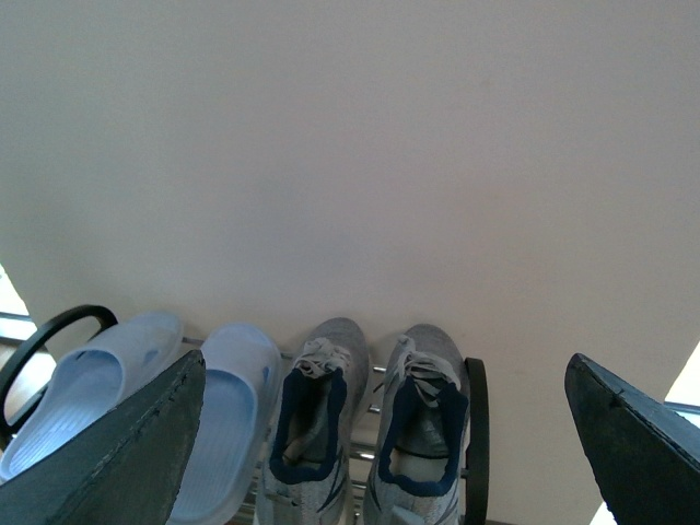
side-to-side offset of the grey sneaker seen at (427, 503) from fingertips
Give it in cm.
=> right: 4.6
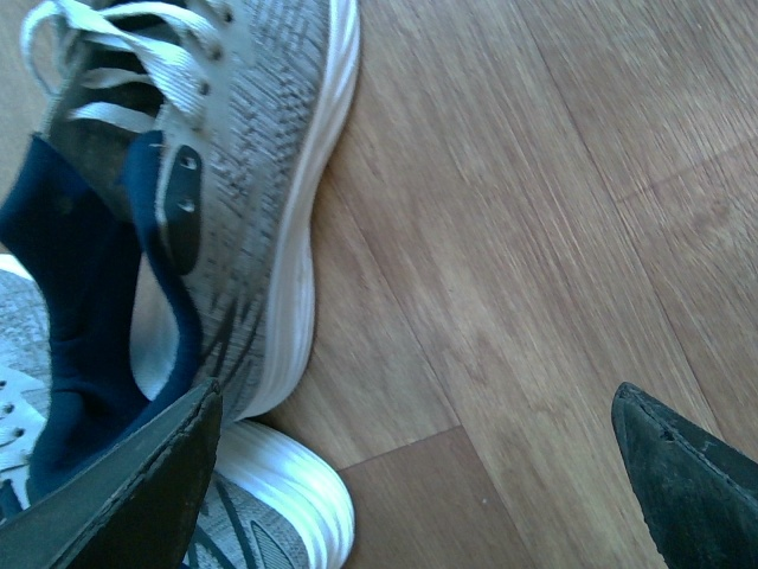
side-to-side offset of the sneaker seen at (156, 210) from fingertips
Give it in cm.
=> left: 6.9
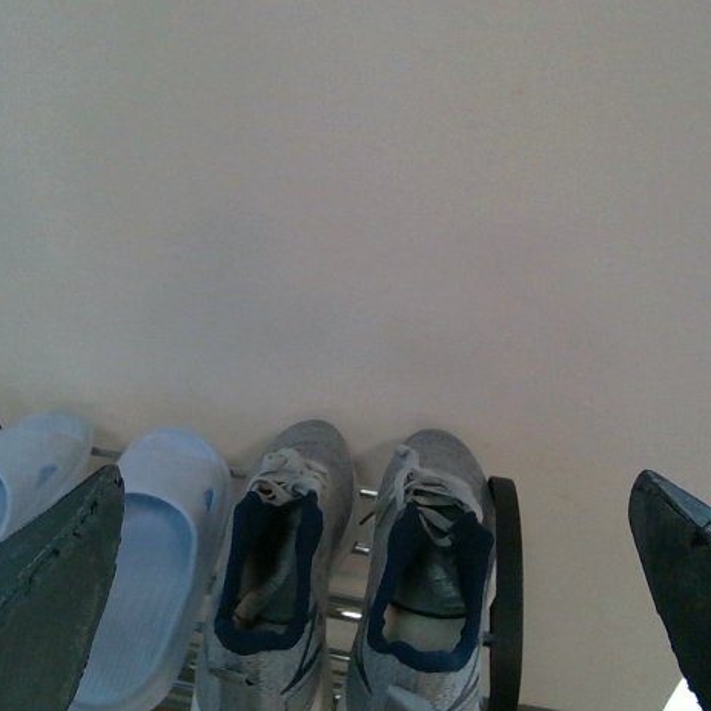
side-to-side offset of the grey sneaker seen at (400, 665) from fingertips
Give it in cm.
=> right: 2.7
